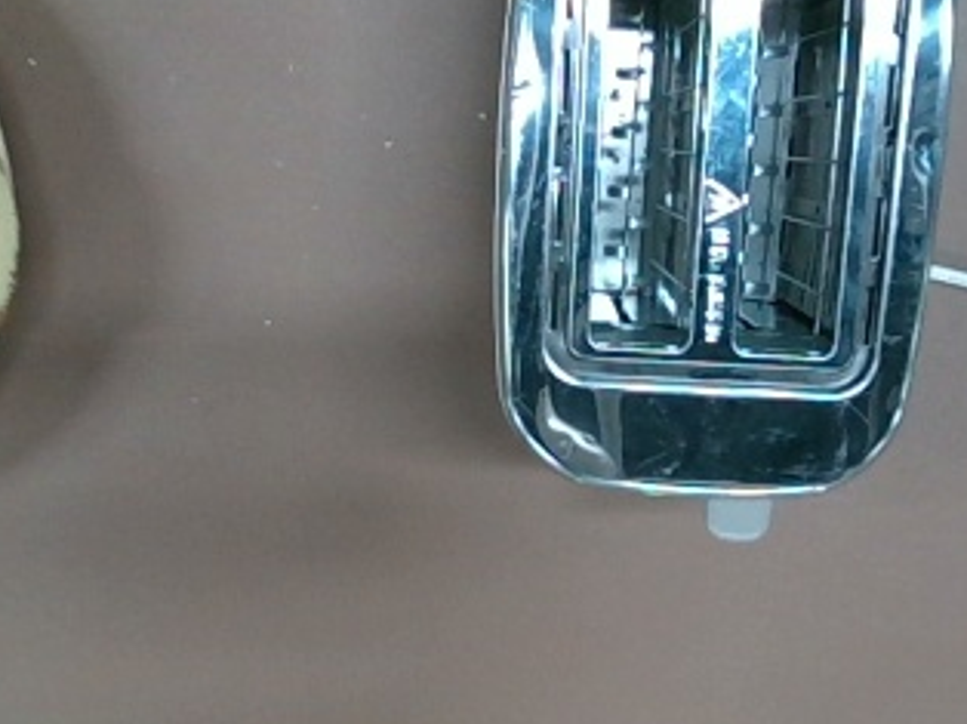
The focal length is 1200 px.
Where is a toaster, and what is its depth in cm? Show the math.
Position in the image: (731, 177)
Edges: (501, 123), (940, 155)
Apparent span = √((940 − 501)² + (155 − 123)²) = 440 px
Actual span ≈ 15.3 cm
Depth = focal length × actual span / apparent span = 1200 × 15.3 / 440 = 41.7 cm
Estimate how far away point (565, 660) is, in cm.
63.5
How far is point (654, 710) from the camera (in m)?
0.639
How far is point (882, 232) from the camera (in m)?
0.419
